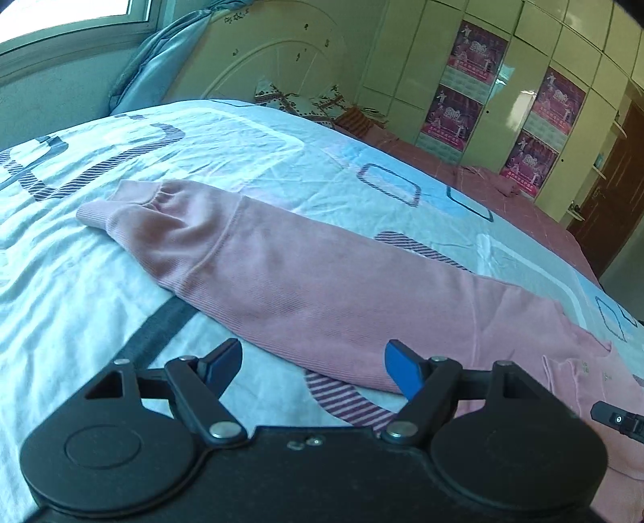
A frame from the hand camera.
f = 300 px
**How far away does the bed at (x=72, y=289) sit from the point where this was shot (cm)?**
Around 17.0 cm.

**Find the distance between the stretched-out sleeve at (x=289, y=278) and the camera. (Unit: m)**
Around 0.246 m.

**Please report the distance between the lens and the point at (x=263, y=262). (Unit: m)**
Around 0.251 m.

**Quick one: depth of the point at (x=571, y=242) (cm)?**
Around 134.7 cm.

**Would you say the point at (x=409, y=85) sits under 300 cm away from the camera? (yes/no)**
Yes.

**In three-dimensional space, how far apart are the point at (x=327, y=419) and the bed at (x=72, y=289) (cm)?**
Around 20.5 cm.

